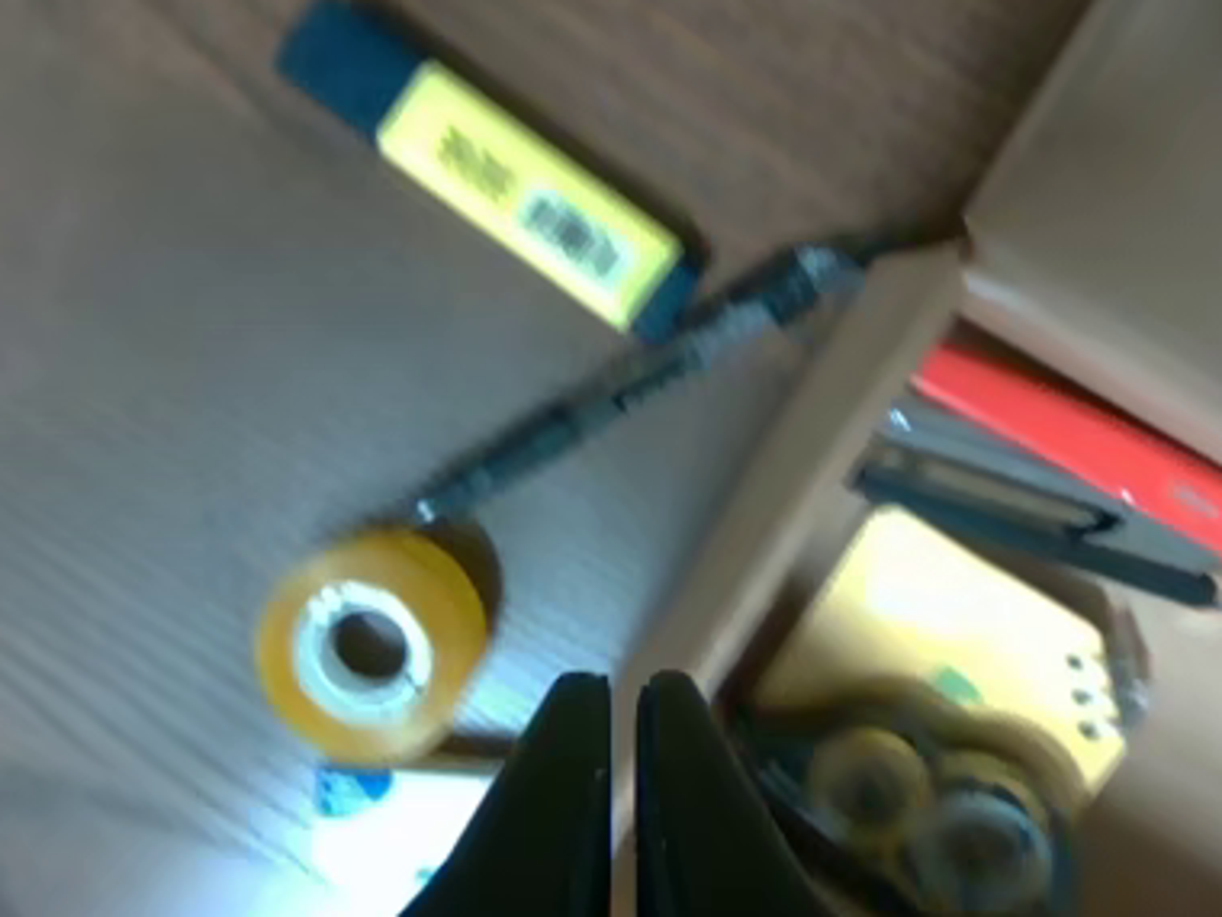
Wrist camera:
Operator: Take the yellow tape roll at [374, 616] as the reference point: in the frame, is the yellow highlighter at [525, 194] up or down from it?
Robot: up
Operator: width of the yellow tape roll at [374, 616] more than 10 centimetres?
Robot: No
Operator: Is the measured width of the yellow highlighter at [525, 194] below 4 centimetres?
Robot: Yes
